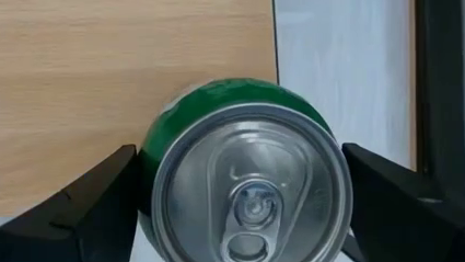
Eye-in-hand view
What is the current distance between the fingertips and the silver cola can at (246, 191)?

28 millimetres.

